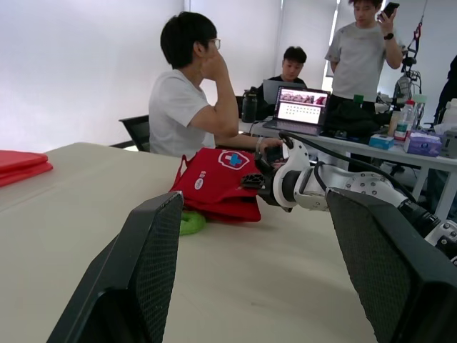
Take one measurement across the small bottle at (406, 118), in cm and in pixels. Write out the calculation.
True span ≈ 16.9 cm
Edges: (399, 140), (413, 101)
Span in pixels = √((413 − 399)² + (140 − 101)²) = 41 px
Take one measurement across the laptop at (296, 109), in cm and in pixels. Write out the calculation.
True span ≈ 25.8 cm
Edges: (275, 106), (324, 114)
Span in pixels = √((324 − 275)² + (114 − 106)²) = 50 px
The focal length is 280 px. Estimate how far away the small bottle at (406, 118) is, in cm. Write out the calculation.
Distance from the camera = focal length × true span ÷ span in pixels = 280 × 16.9 ÷ 41 = 115.4 cm
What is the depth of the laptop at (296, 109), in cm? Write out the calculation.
Distance from the camera = focal length × true span ÷ span in pixels = 280 × 25.8 ÷ 50 = 144.5 cm
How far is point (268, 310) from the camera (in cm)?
30.2
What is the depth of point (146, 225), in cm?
7.1
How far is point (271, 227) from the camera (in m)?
0.458
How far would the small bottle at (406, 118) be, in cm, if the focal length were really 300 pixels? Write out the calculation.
Distance from the camera = focal length × true span ÷ span in pixels = 300 × 16.9 ÷ 41 = 123.7 cm
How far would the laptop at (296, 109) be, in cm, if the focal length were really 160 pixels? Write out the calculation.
Distance from the camera = focal length × true span ÷ span in pixels = 160 × 25.8 ÷ 50 = 82.6 cm
